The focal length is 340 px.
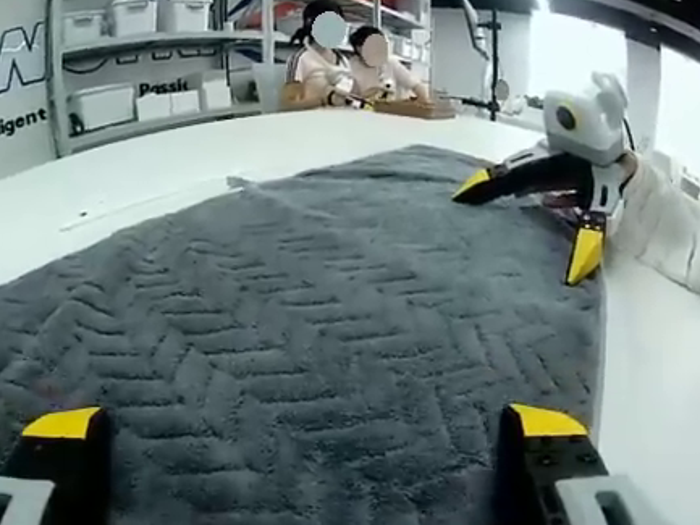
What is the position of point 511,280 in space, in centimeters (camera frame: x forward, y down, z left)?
(21.2, 1.2, -10.9)

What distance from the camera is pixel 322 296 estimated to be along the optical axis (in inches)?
7.13

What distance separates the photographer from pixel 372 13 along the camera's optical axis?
3.026 meters

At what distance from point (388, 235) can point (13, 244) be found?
35.5cm

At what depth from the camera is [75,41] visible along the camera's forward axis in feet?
3.806

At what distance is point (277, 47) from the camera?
2.714 m

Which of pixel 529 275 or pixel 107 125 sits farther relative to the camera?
pixel 107 125

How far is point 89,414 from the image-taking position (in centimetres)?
8.0

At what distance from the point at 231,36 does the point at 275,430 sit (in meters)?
2.481

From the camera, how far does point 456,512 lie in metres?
0.084

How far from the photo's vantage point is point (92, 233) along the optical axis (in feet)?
0.780

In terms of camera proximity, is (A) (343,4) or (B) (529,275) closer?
(B) (529,275)

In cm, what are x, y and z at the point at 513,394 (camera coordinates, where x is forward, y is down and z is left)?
(12.9, 5.6, -7.3)

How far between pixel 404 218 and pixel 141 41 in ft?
6.772

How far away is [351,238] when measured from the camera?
0.246 m

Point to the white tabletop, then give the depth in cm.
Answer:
(68,197), 32.7 cm

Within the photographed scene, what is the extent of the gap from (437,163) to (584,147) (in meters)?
0.244
